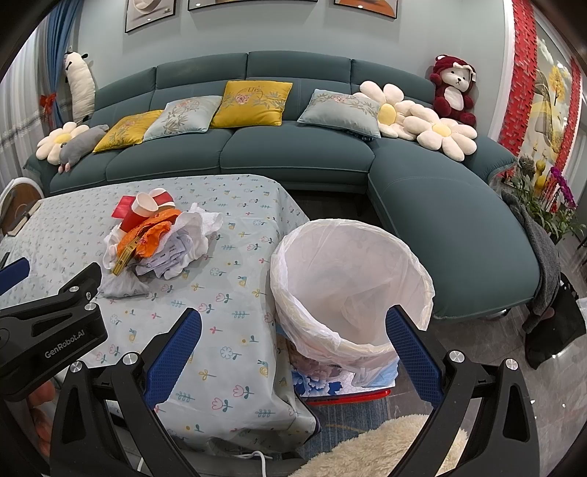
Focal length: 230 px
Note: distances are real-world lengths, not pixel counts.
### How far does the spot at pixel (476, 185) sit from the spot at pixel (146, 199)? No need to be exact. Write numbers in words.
One thousand two hundred three millimetres

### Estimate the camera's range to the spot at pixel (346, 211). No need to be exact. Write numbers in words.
One thousand two hundred fifty-eight millimetres

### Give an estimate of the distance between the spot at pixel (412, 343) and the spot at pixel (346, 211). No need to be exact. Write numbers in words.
One thousand two hundred twenty-seven millimetres

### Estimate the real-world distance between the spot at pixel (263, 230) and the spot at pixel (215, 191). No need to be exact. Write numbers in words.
Two hundred six millimetres

